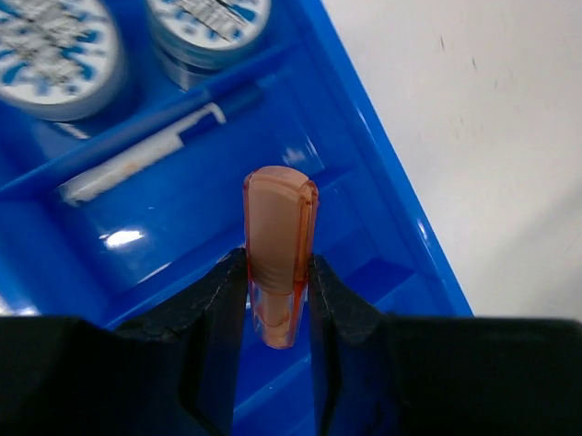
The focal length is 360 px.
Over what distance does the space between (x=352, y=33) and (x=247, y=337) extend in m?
0.244

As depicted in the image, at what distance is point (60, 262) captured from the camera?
0.196 meters

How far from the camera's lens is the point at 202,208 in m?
0.251

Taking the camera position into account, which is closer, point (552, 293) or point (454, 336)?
point (454, 336)

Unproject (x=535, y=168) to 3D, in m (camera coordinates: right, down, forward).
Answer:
(0.234, -0.047, 0.343)

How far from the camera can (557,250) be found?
1.173 ft

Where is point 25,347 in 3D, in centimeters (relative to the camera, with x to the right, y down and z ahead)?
(-2.4, 1.2, 3.2)

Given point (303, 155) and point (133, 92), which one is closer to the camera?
point (133, 92)

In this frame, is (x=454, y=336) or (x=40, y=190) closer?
(x=454, y=336)

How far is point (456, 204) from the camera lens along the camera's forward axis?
0.318 metres

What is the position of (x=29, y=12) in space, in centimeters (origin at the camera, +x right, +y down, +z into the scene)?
(-11.3, -8.9, 15.5)

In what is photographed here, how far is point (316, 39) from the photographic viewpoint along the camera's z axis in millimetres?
187

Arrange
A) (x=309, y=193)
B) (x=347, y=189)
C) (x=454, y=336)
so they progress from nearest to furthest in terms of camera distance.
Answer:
1. (x=454, y=336)
2. (x=309, y=193)
3. (x=347, y=189)

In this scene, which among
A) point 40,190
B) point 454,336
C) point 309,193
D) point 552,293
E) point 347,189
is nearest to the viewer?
point 454,336

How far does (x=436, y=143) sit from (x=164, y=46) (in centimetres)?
22.6

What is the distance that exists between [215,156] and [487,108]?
0.246 metres

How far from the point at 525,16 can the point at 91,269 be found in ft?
1.370

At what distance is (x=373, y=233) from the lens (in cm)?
26.8

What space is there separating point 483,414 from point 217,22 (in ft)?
0.636

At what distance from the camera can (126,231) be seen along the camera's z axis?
0.237m

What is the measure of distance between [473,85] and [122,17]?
11.12 inches

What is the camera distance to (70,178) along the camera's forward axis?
0.214m

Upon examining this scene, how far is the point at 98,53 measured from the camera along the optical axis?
16.4 cm
